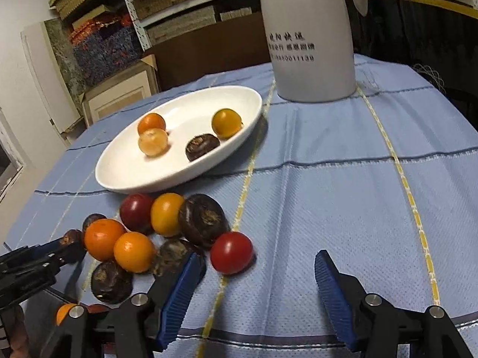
If you measured from the camera, would the white jug or the dark brown round fruit seen at (203, 222) be closer? The dark brown round fruit, it seems.
gripper aperture needed for the red tomato seen at (232, 252)? roughly 0.030 m
For this image, determine the depth of the white plate. About 0.299 m.
Give me the depth of the red tomato seen at (232, 252). Looks like 0.151 m.
